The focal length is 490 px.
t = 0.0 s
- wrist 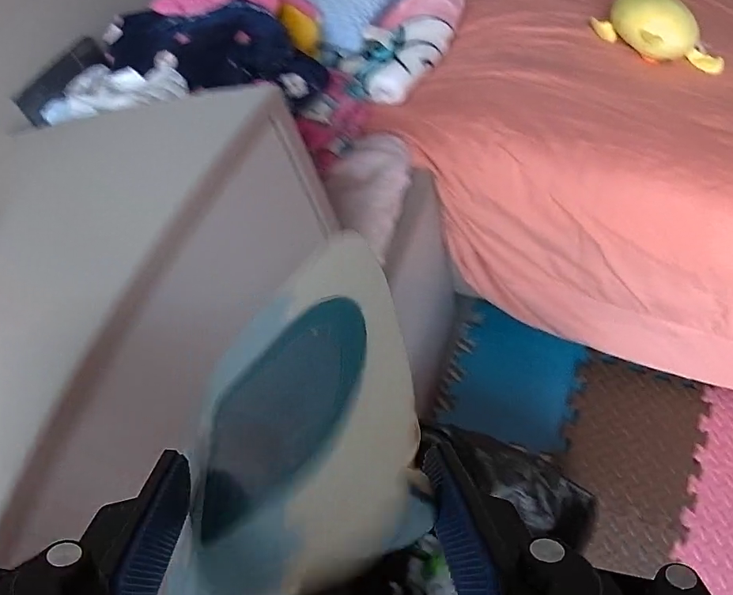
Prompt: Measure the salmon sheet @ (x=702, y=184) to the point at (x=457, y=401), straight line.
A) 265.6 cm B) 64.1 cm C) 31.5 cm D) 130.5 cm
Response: B

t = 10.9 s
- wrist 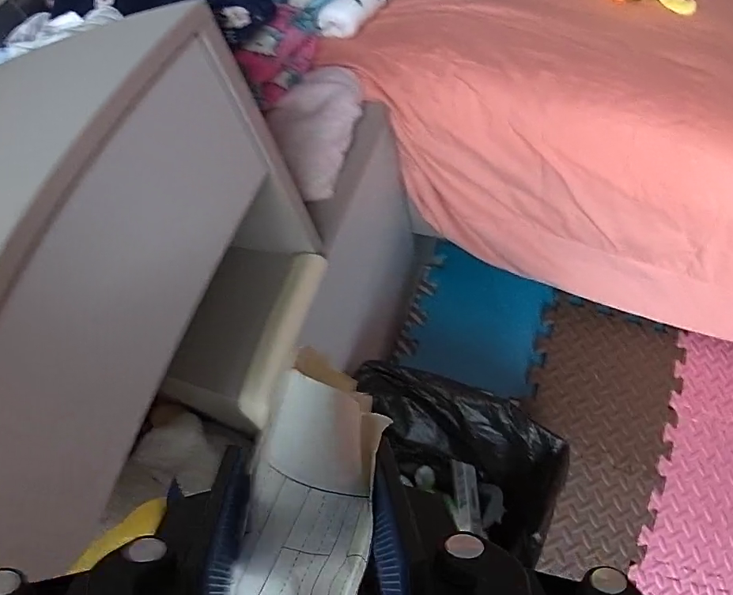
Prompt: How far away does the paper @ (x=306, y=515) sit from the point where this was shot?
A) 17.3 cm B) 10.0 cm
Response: B

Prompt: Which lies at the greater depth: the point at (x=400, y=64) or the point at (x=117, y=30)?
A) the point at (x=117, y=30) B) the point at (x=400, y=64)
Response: B

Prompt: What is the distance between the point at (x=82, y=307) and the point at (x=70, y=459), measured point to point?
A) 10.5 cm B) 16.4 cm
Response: A

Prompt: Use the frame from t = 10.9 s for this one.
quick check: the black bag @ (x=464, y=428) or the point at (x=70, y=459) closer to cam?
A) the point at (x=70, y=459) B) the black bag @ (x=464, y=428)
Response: A

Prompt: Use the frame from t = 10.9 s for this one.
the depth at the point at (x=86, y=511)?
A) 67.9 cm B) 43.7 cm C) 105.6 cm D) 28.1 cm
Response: D

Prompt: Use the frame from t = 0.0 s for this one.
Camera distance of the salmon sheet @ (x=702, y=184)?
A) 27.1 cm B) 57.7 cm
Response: B

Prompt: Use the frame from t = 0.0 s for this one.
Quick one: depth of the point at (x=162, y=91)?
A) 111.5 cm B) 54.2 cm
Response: B

